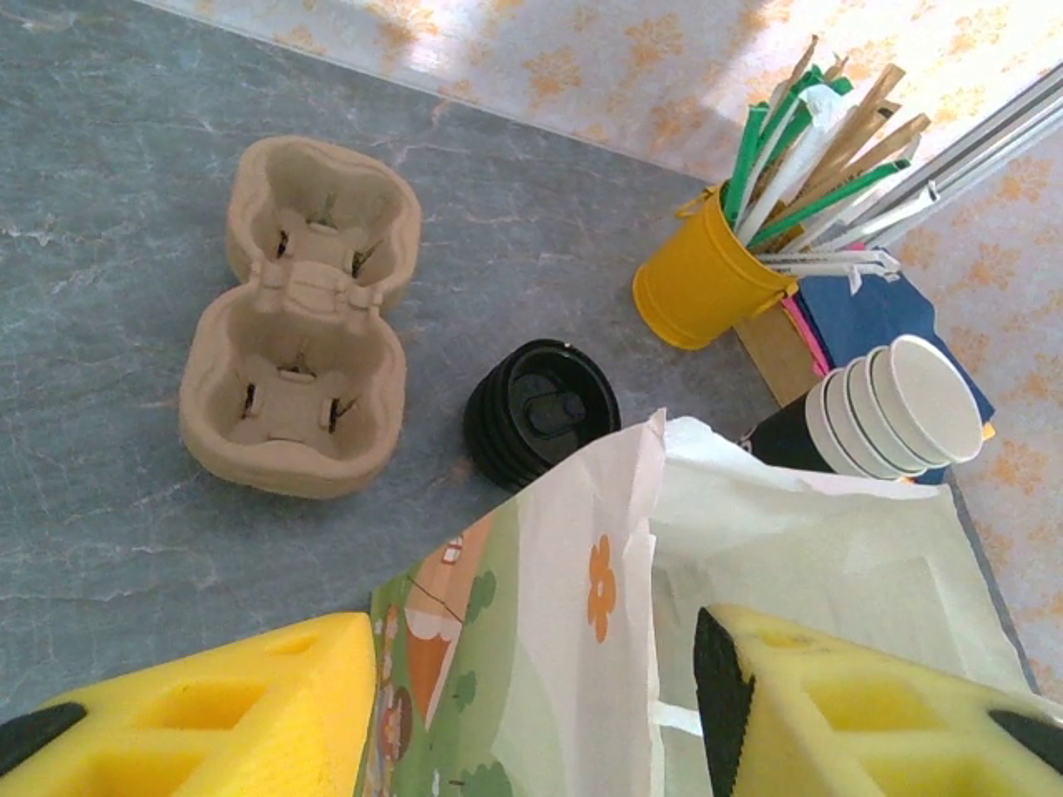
To switch this shot from landscape to portrait, suppose you rotate it a quarter turn to the right, clockwise. Would the loose black lid then sit above or below the cup carrier?

below

If the cup carrier and the loose black lid swapped places, which way would the cup carrier have to move across the image, left or right?

right

